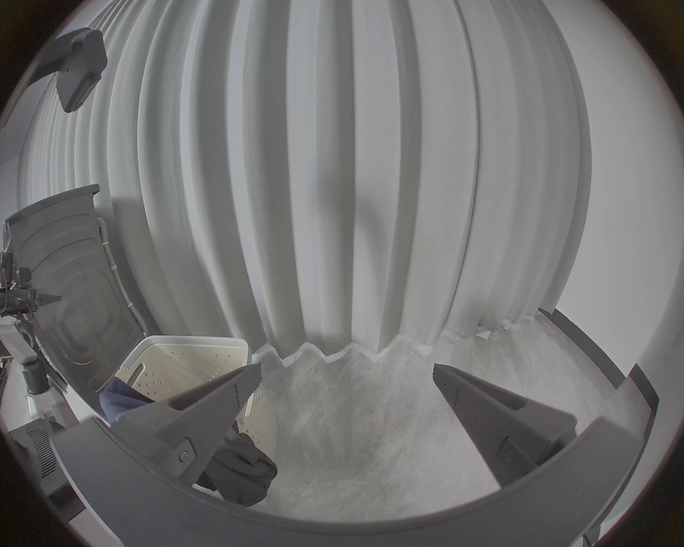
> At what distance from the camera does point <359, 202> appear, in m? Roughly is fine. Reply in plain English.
That's 0.55 m.
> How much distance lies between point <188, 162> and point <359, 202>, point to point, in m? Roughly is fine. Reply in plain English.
The distance is about 0.54 m.
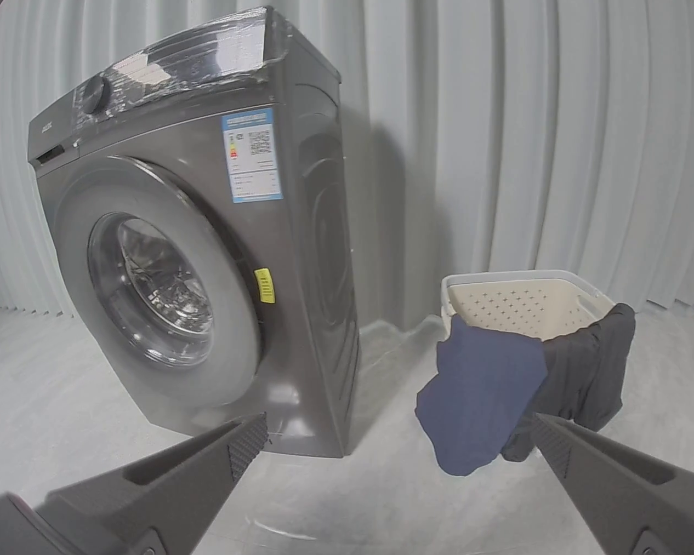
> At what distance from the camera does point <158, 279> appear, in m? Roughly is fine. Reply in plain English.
That's 0.55 m.
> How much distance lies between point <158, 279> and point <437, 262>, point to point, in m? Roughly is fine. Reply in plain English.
The distance is about 0.84 m.
